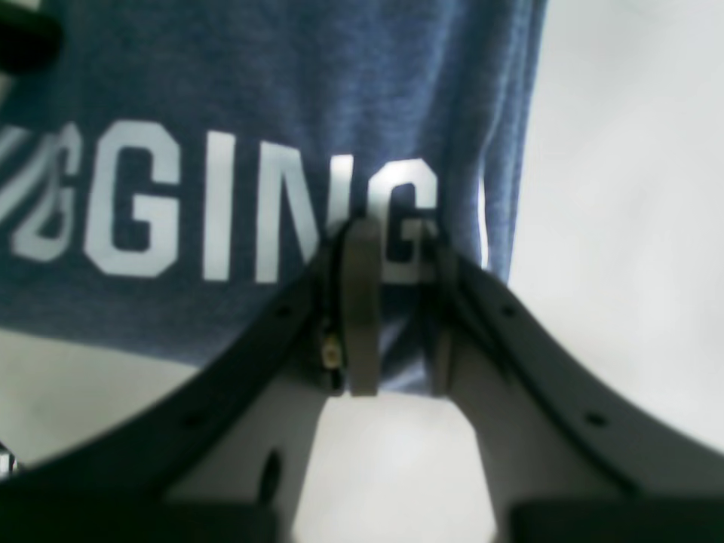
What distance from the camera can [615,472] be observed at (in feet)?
0.15

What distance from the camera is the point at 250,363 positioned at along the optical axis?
0.07m

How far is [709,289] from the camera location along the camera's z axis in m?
0.12

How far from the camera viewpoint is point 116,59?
131 millimetres

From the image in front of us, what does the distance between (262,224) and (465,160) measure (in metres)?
0.06

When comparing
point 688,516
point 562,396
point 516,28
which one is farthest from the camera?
point 516,28

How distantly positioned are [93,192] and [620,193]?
16.2 centimetres

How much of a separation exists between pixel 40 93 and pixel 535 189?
0.16 meters

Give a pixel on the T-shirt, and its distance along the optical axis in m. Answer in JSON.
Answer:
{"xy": [277, 91], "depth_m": 0.120}

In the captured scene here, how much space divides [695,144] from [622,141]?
2.1 centimetres

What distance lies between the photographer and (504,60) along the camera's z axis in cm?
10.7

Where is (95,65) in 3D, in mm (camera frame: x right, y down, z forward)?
(-80, -62, 131)

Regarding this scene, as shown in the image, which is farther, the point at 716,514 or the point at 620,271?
the point at 620,271

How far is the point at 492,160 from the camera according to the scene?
4.50 inches

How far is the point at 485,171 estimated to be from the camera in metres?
0.12

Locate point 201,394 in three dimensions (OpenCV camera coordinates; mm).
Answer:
(-24, 19, 64)

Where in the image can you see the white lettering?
(164, 214)

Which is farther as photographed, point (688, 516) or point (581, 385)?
point (581, 385)

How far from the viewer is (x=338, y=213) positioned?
0.12 metres
